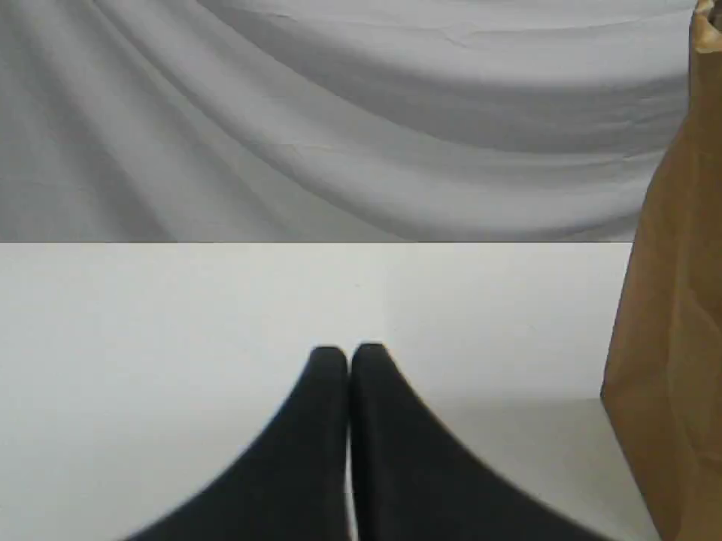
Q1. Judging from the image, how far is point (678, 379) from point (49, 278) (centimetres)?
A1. roughly 53.4 centimetres

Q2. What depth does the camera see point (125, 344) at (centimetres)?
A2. I'd say 53.4 centimetres.

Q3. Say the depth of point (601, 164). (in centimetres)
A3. 133.5 centimetres or so.

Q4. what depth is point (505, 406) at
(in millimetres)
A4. Its depth is about 474 millimetres.

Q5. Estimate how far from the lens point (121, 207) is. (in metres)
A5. Looks like 1.372 metres.

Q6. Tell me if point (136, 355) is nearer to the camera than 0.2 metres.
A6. no

